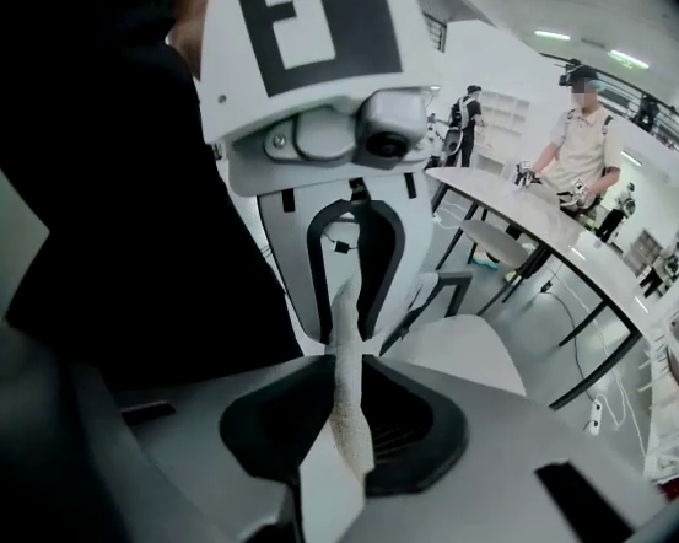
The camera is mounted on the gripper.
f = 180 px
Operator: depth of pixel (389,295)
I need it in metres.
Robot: about 0.128m
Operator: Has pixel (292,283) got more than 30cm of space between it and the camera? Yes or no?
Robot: no
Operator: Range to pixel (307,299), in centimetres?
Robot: about 13.0cm
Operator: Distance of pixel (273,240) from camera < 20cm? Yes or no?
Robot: yes
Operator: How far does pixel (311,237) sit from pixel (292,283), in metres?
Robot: about 0.034m
